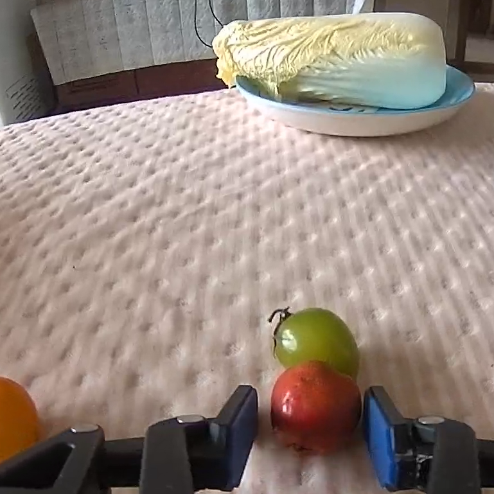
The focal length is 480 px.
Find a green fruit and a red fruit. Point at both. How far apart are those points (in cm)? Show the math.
Green fruit: at (317, 340), depth ≈ 16.8 cm
Red fruit: at (315, 415), depth ≈ 14.5 cm
Offset across the image ≈ 2.1 cm
Depth offset = 16.8 - 14.5 = 2.3 cm
Distance = √(offset across the image² + depth offset²) = √(2.1² + 2.3²) = 3.1 cm
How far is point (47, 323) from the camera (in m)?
0.20
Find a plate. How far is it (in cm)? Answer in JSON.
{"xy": [357, 118], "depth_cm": 31.4}
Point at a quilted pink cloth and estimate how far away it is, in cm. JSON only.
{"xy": [151, 217], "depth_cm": 27.1}
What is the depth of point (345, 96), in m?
0.37
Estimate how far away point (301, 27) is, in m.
0.35
